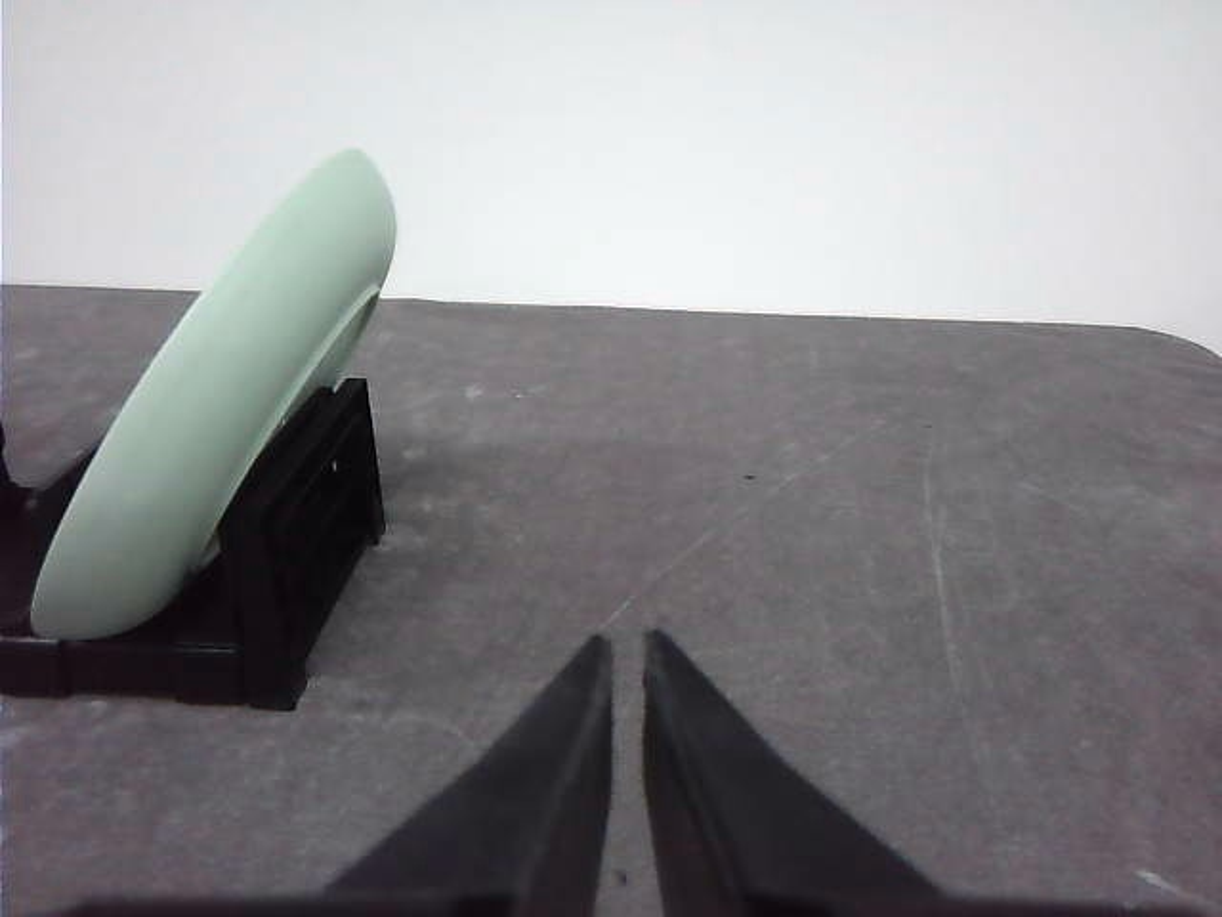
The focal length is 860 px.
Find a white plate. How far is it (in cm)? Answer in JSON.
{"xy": [270, 335], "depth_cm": 23.7}
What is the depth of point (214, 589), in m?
0.314
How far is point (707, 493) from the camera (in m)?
0.447
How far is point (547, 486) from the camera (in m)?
0.447
